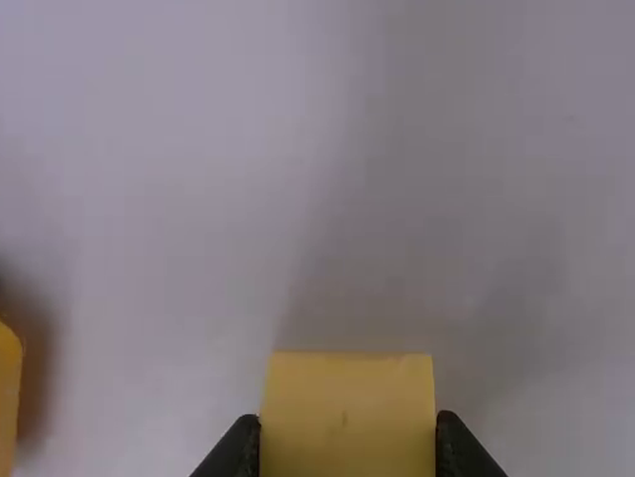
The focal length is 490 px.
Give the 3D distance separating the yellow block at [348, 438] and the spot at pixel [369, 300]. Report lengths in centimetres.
2.5 centimeters
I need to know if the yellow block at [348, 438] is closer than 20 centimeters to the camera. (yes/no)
yes
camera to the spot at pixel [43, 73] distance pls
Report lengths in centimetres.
8.5 centimeters
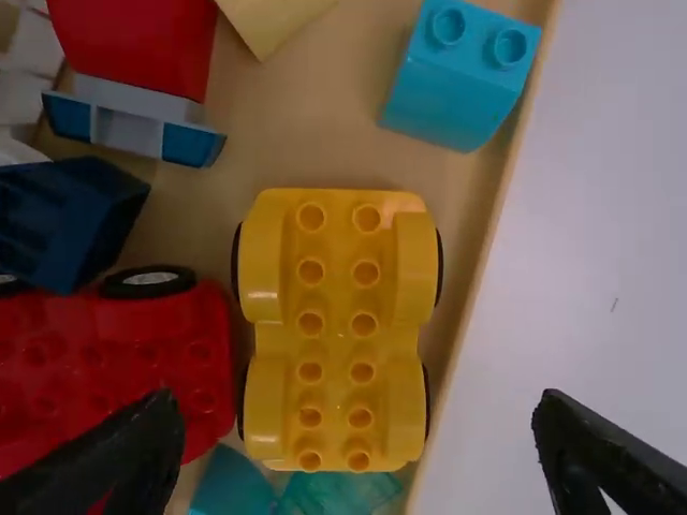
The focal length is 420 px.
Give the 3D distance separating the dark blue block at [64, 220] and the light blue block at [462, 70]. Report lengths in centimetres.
11.1 centimeters
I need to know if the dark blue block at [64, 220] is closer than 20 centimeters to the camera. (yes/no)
yes
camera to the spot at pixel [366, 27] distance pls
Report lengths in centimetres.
13.1 centimeters
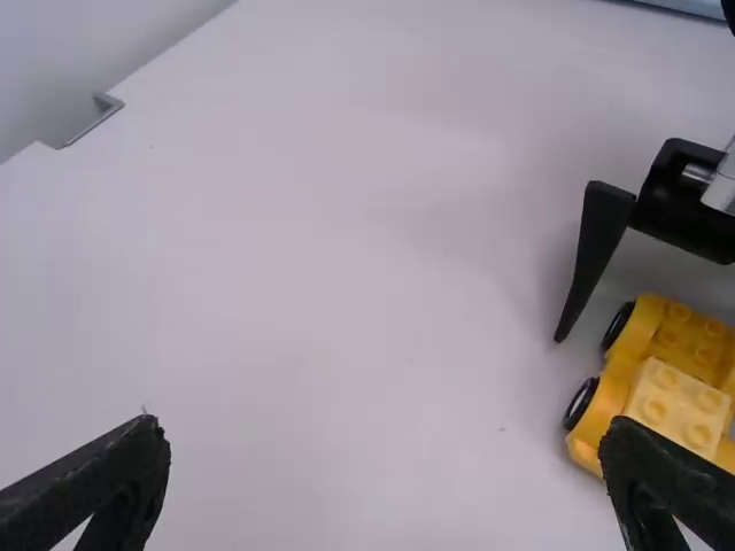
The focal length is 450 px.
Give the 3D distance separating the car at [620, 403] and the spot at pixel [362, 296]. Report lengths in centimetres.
13.6 centimeters
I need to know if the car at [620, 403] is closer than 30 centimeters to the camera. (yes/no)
yes
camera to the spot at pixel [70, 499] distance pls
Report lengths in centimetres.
6.7 centimeters
